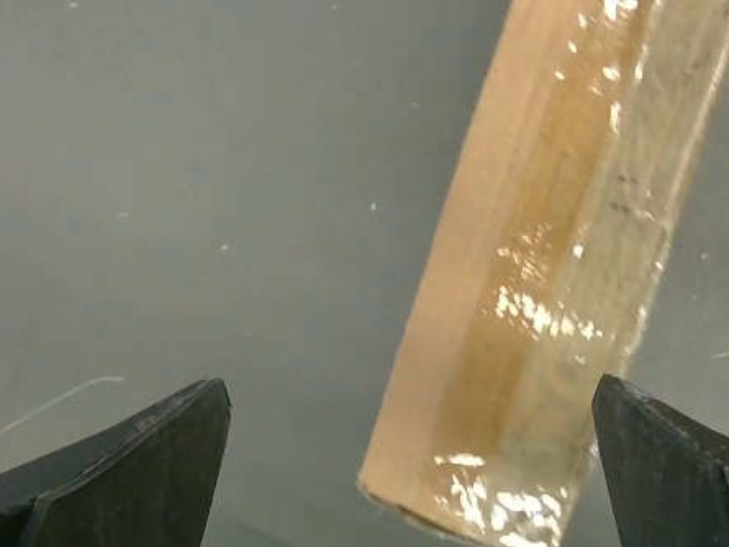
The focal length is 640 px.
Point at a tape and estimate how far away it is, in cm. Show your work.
Position in the image: (592, 248)
Edge pixels: (453, 179), (668, 250)
Size in pixels = √((668 − 453)² + (250 − 179)²) = 226 px
Real size ≈ 6.1 cm
Distance from the camera = focal length × real size / size in pixels = 640 × 6.1 / 226 = 17.3 cm
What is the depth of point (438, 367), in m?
0.184
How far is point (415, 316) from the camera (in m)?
0.186
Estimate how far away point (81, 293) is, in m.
0.460
